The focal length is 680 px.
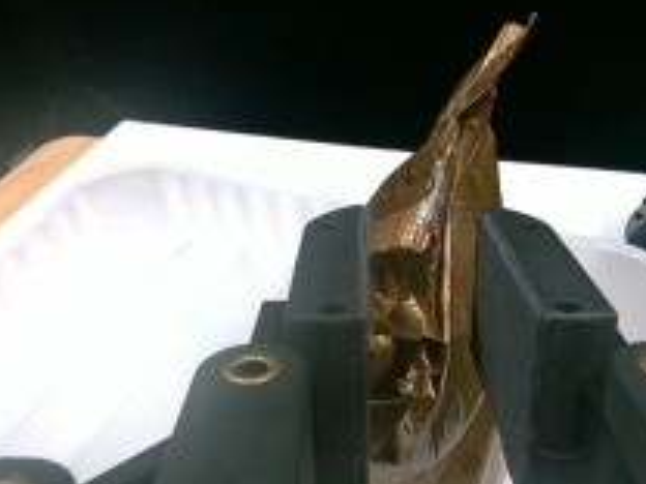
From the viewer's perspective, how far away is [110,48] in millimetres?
1427

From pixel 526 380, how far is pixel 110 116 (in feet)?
5.123

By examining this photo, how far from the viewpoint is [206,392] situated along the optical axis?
0.234 feet

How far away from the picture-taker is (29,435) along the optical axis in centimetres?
25.7

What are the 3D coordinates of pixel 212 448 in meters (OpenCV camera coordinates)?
(-0.010, 0.019, 0.063)

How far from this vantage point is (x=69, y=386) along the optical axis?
0.275 meters

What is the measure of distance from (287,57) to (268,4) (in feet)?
0.291

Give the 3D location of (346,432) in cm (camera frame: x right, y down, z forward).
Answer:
(0.3, 2.4, 8.4)

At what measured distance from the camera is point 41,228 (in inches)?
11.00

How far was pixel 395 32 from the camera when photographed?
104.2cm

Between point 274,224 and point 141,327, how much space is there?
76 millimetres

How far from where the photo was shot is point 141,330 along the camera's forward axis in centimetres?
30.1

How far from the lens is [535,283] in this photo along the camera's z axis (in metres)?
0.083

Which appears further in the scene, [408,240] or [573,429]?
[408,240]

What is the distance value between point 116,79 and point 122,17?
0.500 ft

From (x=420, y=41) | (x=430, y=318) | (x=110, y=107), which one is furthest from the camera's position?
(x=110, y=107)

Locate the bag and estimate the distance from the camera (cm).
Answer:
[427,299], 10.5 cm

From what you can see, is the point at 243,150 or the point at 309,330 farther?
the point at 243,150

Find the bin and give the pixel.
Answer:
[110, 271]
